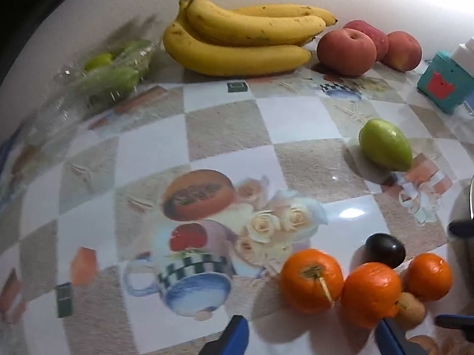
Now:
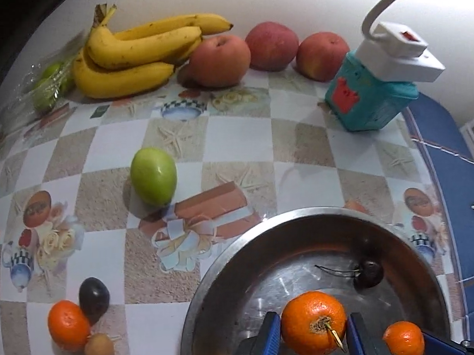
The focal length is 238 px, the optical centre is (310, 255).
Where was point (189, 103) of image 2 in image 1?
[342, 87]
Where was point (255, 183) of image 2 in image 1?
[433, 154]
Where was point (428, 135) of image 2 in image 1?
out of view
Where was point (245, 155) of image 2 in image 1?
[415, 133]
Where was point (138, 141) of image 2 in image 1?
[325, 116]
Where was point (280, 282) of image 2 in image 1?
out of view
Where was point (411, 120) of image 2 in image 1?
hidden
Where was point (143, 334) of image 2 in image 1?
hidden
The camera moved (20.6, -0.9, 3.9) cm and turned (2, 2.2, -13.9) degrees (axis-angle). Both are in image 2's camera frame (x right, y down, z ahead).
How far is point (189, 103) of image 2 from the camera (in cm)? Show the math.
Same point in image 1: (342, 87)
Lens distortion: too large to triangulate
Depth ~ 19.5 cm
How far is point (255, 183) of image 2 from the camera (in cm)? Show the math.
Same point in image 1: (433, 154)
Lens distortion: too large to triangulate
Depth ~ 20.1 cm
